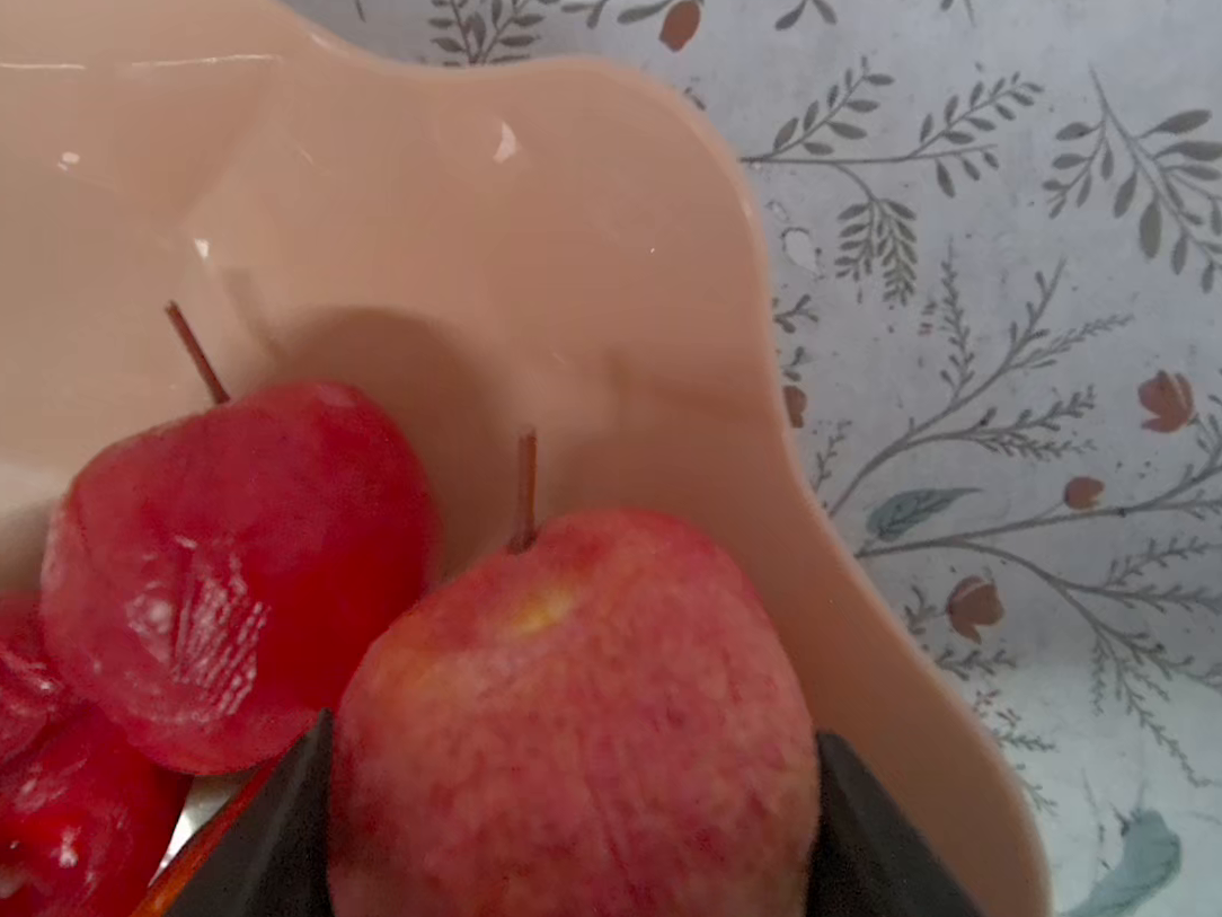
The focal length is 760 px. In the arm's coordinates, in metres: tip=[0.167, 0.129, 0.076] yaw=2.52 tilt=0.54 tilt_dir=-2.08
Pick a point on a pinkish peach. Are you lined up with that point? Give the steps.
Pinkish peach: pixel (554, 646)
Spot straight below the gripper: (578, 783)
Gap right in the picture ≈ -0.002 m
Gap up in the picture ≈ 0.020 m
Picture right, in the arm's axes = (cos(yaw), sin(yaw)) = (cos(2.52), sin(2.52)) = (-0.813, 0.582)
Picture up, in the arm's axes = (-sin(yaw), cos(yaw)) = (-0.582, -0.813)
Move = gap right × picture right + gap up × picture up = -0.002 × (-0.813, 0.582) + 0.020 × (-0.582, -0.813) = (-0.010, -0.017) m
Goal = tip + move = (0.167, 0.129) + (-0.010, -0.017) = (0.157, 0.112) m
Distance to move = √((-0.010)² + (-0.017)²) = 0.01972 m
Lined up (within 0.02 m)? 0.01972 < 0.02, so yes
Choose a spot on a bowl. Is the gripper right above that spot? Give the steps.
Bowl: pixel (28, 214)
Spot straight below the gripper: (578, 783)
Gap right in the picture ≈ -0.100 m
Gap up in the picture ≈ 0.076 m
Picture right, in the arm's axes = (cos(yaw), sin(yaw)) = (cos(2.52), sin(2.52)) = (-0.813, 0.582)
Picture up, in the arm's axes = (-sin(yaw), cos(yaw)) = (-0.582, -0.813)
Move = gap right × picture right + gap up × picture up = -0.100 × (-0.813, 0.582) + 0.076 × (-0.582, -0.813) = (0.037, -0.120) m
Goal = tip + move = (0.167, 0.129) + (0.037, -0.120) = (0.204, 0.009) m
Distance to move = √(0.037² + (-0.120)²) = 0.126 m
Lined up (within 0.02 m)? 0.126 ≥ 0.02, so no
